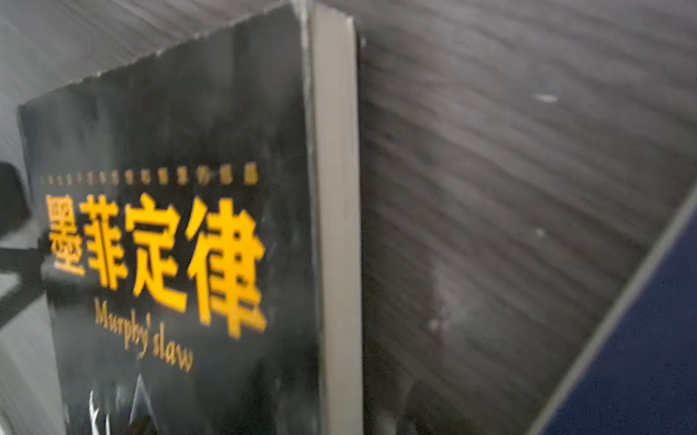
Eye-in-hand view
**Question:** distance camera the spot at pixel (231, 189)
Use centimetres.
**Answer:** About 8.3 centimetres

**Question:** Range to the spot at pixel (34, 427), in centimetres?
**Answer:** About 21.6 centimetres

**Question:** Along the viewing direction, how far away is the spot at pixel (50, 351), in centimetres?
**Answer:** About 19.1 centimetres

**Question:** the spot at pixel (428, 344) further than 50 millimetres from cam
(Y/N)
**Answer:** Y

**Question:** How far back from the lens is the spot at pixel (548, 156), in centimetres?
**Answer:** About 8.0 centimetres

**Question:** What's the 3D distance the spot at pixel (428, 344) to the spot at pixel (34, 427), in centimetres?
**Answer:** About 24.2 centimetres

